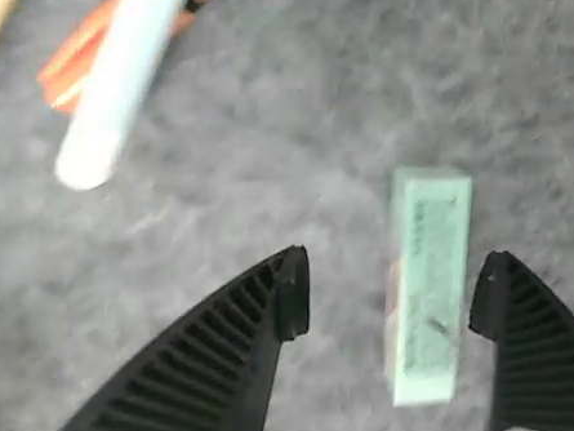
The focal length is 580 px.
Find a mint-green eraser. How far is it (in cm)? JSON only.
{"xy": [430, 281], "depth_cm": 14.8}
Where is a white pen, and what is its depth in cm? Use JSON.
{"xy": [146, 17], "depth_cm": 13.4}
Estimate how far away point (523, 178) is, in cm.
15.7
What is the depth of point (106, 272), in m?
0.17
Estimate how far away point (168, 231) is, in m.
0.17
